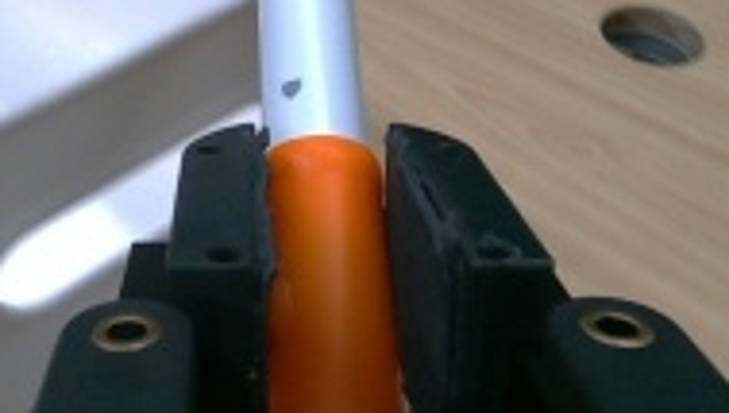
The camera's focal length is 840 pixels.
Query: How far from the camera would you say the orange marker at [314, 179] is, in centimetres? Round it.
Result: 10 centimetres
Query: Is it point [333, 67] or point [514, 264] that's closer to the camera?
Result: point [514, 264]
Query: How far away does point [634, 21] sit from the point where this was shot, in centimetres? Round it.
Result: 45 centimetres
